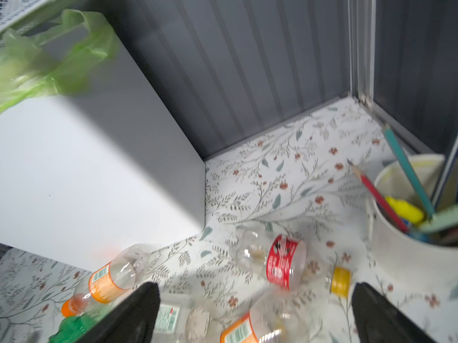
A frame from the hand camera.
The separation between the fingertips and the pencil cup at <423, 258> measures 0.161 m.
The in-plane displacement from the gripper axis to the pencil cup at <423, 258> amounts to 0.142 m to the right and 0.046 m down.
